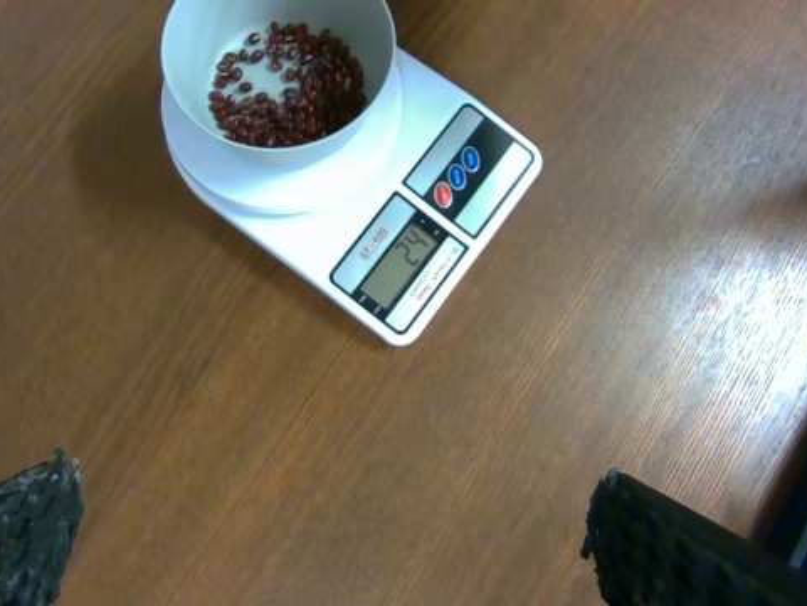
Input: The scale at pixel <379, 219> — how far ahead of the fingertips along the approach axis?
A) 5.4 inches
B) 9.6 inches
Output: B) 9.6 inches
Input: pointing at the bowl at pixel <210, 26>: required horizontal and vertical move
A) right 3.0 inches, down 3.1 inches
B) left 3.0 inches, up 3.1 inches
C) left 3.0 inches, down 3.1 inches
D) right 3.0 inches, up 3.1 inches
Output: B) left 3.0 inches, up 3.1 inches
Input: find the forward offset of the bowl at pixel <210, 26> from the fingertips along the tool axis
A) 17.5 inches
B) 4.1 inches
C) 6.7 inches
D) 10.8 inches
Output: D) 10.8 inches
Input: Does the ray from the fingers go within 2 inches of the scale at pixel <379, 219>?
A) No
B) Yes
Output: B) Yes
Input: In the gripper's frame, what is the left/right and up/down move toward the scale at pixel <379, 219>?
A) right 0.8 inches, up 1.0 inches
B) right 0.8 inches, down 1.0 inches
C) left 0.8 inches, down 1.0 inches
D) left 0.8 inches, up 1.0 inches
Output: B) right 0.8 inches, down 1.0 inches
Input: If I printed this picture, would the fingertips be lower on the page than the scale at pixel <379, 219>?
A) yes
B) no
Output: A) yes
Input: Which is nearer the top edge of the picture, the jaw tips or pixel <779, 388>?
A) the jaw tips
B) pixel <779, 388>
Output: B) pixel <779, 388>
